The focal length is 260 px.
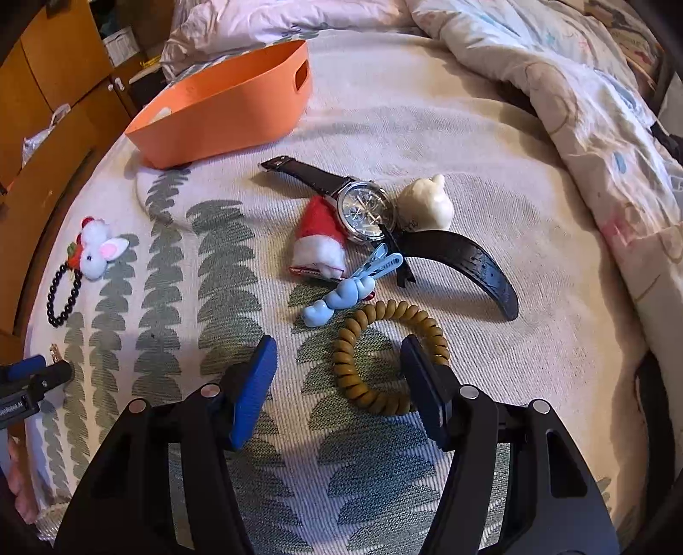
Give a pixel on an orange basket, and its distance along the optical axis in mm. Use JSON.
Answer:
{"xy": [221, 102], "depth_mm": 155}

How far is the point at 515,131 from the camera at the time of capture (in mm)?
194

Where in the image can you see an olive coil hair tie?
(392, 309)

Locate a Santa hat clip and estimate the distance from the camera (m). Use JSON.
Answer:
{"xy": [319, 238], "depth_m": 0.128}

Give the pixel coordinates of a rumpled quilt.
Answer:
(575,106)

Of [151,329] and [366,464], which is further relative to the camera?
[151,329]

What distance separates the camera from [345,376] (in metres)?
0.108

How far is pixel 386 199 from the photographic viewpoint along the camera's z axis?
14.7 cm

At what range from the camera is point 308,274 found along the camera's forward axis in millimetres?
135

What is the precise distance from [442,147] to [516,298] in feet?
0.439

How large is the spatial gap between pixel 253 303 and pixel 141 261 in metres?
0.128

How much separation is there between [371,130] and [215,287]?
17.3 cm

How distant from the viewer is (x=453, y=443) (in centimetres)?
6.1

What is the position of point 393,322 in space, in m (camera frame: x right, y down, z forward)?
(0.027, 0.024, 0.127)

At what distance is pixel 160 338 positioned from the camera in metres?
0.142

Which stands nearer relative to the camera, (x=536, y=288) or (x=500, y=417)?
(x=500, y=417)

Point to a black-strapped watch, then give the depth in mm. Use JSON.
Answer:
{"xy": [366, 209], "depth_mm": 142}

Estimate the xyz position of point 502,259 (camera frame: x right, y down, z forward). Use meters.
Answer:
(0.101, -0.009, 0.140)

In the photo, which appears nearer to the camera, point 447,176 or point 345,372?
point 345,372

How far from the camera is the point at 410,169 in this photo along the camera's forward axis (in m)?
0.176

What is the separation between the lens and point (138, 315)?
153mm

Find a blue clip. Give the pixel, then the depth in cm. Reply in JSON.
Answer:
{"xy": [349, 290], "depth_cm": 12.1}

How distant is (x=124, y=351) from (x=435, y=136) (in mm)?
297
